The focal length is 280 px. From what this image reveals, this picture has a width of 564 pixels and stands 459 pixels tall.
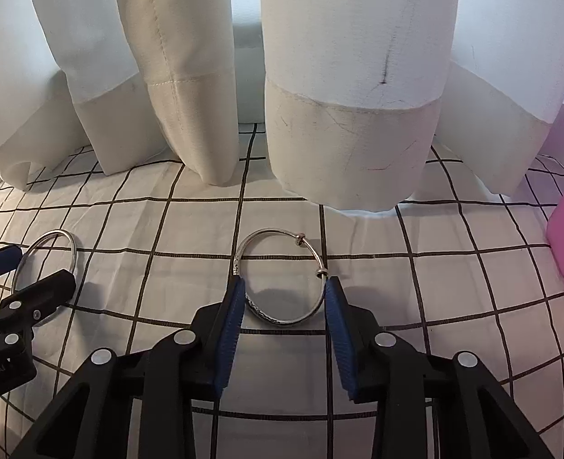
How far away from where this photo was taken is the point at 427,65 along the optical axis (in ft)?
0.276

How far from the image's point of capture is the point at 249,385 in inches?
4.05

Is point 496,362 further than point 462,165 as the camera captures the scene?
No

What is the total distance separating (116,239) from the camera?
150 millimetres

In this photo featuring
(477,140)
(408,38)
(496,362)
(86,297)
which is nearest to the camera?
(408,38)

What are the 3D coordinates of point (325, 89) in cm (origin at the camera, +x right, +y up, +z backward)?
(1.7, 5.4, -9.7)

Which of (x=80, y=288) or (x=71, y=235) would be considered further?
(x=71, y=235)

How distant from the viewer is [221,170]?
164mm

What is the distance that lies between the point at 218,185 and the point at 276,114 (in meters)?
0.065

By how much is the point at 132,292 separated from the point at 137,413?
0.207ft

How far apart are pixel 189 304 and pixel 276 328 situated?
0.142ft

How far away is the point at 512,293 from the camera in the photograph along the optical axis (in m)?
0.115

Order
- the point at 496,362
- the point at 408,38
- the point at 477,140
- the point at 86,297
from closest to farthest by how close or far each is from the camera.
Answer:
the point at 408,38
the point at 496,362
the point at 86,297
the point at 477,140

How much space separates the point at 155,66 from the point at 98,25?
5.1cm

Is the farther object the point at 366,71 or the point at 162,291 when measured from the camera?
the point at 162,291

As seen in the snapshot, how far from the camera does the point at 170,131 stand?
15.6 cm

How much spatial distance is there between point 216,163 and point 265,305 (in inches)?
3.45

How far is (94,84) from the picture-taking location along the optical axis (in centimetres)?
12.9

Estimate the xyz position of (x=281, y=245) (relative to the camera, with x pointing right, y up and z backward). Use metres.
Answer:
(0.000, -0.008, -0.143)

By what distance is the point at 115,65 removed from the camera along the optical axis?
0.127 metres

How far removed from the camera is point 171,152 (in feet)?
0.643

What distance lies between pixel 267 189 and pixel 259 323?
81mm

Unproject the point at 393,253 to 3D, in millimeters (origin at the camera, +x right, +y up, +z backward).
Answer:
(58, -13, -137)
